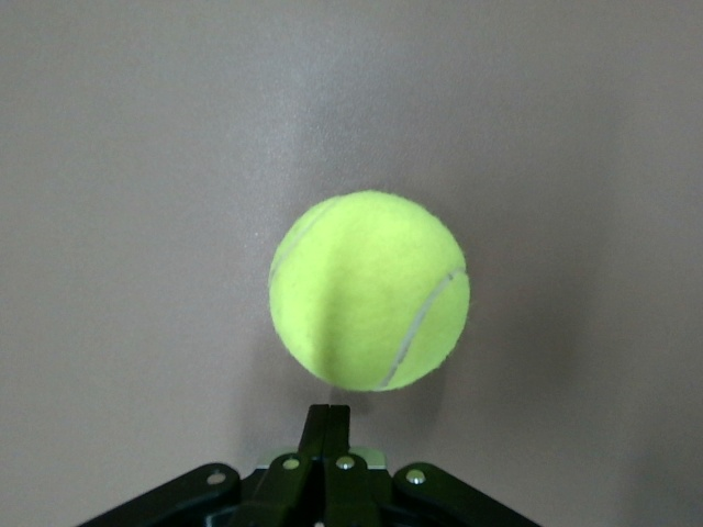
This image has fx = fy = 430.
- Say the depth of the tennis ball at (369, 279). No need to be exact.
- Looks like 12cm.
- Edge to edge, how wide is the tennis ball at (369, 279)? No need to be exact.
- Something like 6cm.
